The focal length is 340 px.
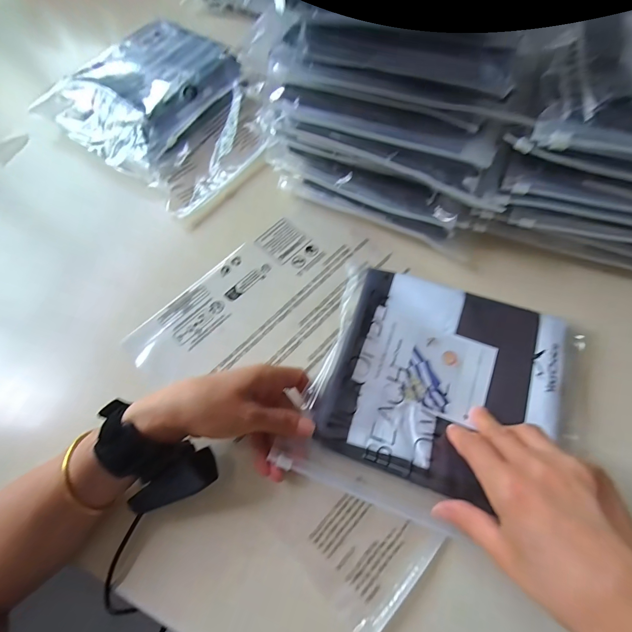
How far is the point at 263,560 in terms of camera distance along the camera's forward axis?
0.894 feet

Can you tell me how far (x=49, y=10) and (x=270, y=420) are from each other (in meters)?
1.211

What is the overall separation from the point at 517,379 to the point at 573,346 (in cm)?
7.3

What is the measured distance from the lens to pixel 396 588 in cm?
25.8

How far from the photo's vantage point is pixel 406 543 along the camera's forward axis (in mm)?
270

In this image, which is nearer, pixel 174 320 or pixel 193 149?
pixel 174 320

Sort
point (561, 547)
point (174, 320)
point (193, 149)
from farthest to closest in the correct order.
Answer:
point (193, 149), point (174, 320), point (561, 547)

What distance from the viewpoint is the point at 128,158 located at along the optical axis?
464 mm

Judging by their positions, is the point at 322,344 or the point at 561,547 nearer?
the point at 561,547

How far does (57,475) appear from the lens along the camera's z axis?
0.245 meters

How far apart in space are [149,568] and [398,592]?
0.198 m

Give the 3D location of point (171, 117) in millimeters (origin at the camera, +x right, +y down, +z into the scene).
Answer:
(-204, -281, 475)

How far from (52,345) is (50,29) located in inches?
36.22

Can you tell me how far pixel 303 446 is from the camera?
0.298m

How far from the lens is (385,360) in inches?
12.26

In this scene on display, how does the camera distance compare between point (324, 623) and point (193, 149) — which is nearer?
point (324, 623)

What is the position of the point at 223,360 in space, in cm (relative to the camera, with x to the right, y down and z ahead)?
(-9.6, 4.6, 34.8)

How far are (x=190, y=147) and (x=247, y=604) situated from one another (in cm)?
51.8

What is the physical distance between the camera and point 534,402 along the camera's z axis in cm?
29.6

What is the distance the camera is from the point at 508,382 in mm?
307

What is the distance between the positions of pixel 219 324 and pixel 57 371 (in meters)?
1.277

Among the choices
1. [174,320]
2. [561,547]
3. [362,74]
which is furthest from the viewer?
[174,320]

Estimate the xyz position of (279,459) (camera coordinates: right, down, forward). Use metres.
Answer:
(-0.030, 0.120, 0.280)
